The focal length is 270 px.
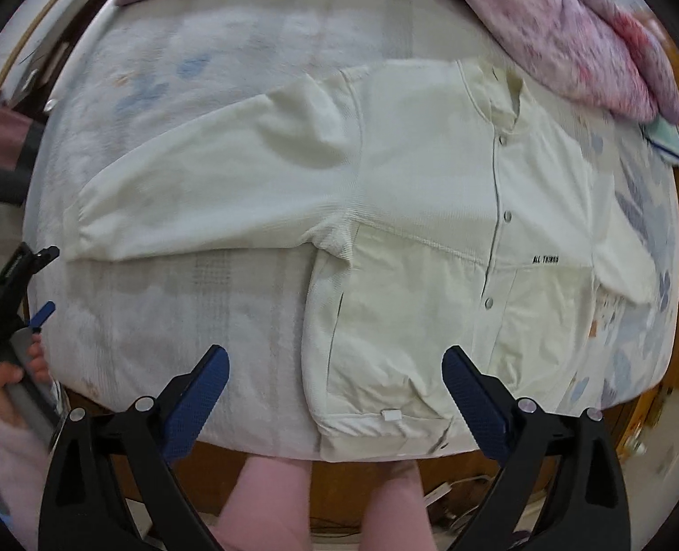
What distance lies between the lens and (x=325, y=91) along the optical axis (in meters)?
0.321

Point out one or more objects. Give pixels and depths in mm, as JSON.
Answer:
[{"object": "cream snap-front jacket", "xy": [423, 215], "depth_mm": 329}]

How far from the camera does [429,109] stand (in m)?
0.325

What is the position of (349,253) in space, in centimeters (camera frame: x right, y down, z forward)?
(1.2, -2.6, 32.3)

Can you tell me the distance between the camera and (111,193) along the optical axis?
11.44 inches

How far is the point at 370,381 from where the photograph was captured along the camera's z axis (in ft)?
1.068

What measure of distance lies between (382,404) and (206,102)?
495 millimetres

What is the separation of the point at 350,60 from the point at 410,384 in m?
0.472

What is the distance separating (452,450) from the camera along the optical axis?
37.7 centimetres

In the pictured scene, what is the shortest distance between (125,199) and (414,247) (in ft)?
1.352

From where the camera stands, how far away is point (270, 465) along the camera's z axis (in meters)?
0.350

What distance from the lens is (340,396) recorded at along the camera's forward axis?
328 millimetres

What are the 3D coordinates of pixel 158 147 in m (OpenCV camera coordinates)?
(-0.265, -0.188, 0.308)

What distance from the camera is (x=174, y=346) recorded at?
0.330 m

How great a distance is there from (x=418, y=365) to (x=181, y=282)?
1.085ft
